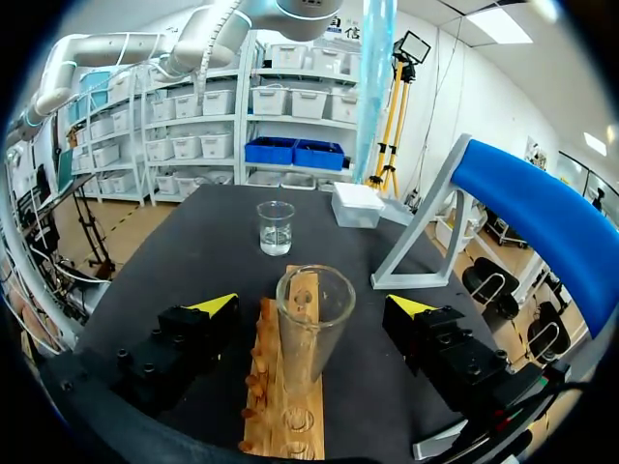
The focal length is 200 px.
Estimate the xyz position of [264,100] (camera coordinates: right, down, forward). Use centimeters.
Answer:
(-38.7, -99.0, 135.4)

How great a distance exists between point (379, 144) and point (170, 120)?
195.0cm

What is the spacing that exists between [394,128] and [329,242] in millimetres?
2062

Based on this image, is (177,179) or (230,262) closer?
(230,262)

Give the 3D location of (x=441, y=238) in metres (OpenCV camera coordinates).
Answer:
(1.383, 0.133, 1.900)

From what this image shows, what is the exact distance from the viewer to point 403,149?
2136mm

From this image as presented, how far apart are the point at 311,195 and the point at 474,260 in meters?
2.11

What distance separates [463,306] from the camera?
286mm

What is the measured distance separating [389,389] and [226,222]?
17.51 inches

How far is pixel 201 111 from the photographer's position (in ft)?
4.95

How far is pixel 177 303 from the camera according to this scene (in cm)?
24.1

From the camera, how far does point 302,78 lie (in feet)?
5.20

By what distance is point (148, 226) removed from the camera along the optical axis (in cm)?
153.8

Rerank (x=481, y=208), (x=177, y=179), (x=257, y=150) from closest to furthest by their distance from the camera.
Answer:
(x=257, y=150), (x=177, y=179), (x=481, y=208)

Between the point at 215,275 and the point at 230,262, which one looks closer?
the point at 215,275

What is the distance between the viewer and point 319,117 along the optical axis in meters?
1.47

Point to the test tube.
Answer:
[312,325]

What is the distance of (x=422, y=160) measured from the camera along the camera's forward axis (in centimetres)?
215.3
